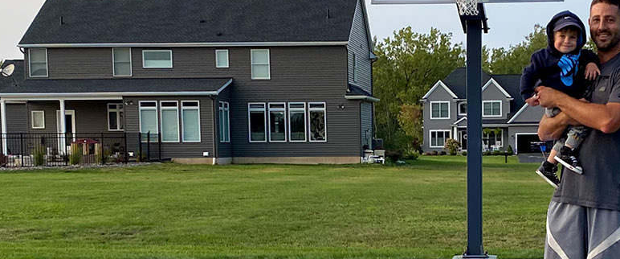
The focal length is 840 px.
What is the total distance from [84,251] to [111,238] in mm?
2056

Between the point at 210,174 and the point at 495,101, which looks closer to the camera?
the point at 210,174

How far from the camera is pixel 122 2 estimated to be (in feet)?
116

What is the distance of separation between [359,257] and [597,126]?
5.13 m

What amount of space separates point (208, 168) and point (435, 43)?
148 feet

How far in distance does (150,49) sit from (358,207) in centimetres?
2028

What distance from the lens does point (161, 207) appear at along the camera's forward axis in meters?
15.6

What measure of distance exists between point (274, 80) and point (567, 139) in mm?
29847

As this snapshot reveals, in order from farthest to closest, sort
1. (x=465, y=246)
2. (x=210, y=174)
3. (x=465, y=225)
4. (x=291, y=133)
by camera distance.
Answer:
(x=291, y=133) > (x=210, y=174) > (x=465, y=225) > (x=465, y=246)

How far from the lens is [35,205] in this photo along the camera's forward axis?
52.6 ft

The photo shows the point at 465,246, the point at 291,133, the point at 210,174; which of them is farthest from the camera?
the point at 291,133

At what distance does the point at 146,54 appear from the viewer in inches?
1339

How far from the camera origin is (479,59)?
7.38 m

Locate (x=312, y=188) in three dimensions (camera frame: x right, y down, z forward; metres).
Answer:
(0.10, 1.37, 19.80)

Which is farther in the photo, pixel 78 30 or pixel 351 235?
pixel 78 30

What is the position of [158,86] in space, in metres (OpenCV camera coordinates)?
(-5.36, -1.54, 32.28)

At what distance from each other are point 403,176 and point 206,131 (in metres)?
9.03

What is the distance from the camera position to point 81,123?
33.9 metres

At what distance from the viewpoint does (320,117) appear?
32.7 metres

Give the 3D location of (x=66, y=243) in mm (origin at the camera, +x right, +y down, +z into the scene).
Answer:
(-3020, 1450, 11357)

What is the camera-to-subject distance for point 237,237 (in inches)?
454

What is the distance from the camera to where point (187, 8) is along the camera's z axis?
34950 mm

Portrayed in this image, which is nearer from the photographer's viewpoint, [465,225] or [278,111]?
[465,225]
